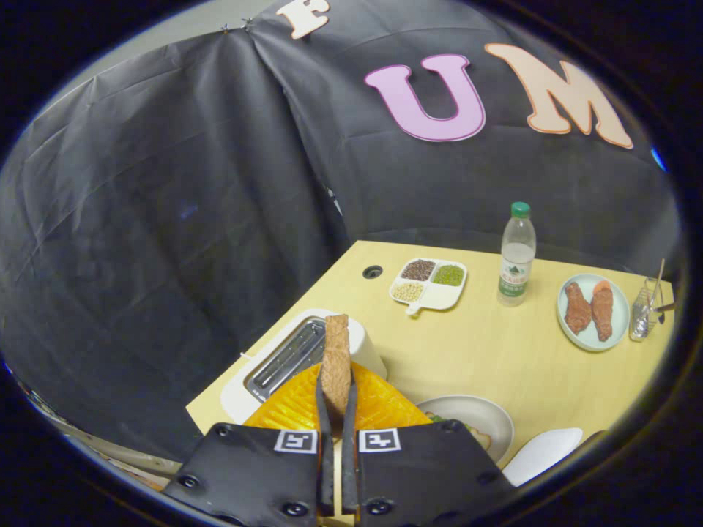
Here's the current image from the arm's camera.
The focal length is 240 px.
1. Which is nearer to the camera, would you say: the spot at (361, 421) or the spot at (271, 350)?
The spot at (361, 421).
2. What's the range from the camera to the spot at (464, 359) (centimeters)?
34.0cm.
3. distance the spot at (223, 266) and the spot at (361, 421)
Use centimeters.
70.8cm.
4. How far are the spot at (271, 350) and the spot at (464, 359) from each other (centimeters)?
30.6cm.
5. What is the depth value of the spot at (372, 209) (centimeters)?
76.0cm.
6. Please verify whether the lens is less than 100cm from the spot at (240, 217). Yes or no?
Yes.
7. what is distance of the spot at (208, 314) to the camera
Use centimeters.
64.3cm.
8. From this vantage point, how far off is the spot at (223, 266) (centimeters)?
65.9cm.
